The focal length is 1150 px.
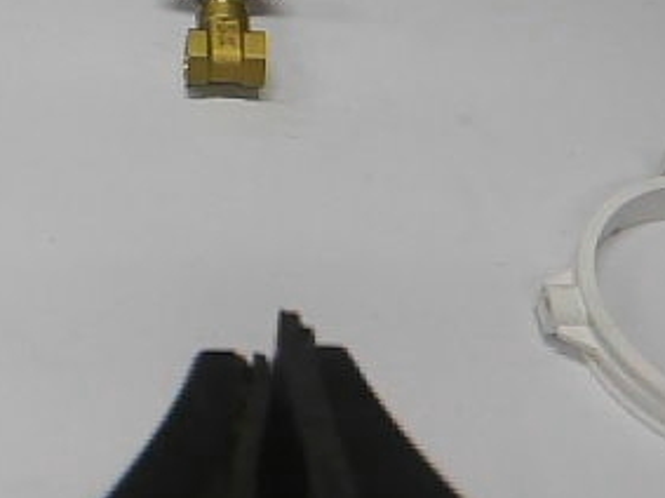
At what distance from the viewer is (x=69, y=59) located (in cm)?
49.2

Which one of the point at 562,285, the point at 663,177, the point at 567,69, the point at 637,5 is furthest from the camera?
the point at 637,5

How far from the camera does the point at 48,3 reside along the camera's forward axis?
1.688ft

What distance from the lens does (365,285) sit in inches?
17.14

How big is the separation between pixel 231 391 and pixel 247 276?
1.033 ft

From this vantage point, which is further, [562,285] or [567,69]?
[567,69]

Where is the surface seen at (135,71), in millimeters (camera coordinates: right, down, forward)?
(-86, -77, 493)

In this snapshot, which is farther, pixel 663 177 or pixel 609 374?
pixel 663 177

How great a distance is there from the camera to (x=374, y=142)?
0.487m

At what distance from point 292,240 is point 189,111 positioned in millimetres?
80

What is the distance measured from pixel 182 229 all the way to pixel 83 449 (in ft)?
0.328

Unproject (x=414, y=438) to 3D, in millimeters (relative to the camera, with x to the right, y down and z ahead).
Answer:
(27, 63, 398)

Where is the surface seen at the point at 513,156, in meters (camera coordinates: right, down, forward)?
(0.077, -0.040, 0.493)

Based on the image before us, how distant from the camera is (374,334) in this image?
42.2cm

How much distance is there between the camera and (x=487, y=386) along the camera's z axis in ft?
1.358

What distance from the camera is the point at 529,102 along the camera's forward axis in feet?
1.696

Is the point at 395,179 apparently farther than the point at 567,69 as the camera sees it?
No

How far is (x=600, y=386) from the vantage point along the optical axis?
42.1 cm

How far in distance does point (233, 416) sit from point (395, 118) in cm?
39.7

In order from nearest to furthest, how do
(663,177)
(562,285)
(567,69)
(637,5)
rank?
(562,285), (663,177), (567,69), (637,5)

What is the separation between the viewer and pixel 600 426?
41.1 cm

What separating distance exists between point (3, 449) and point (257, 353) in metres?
0.088

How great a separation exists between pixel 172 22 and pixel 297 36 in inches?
2.27
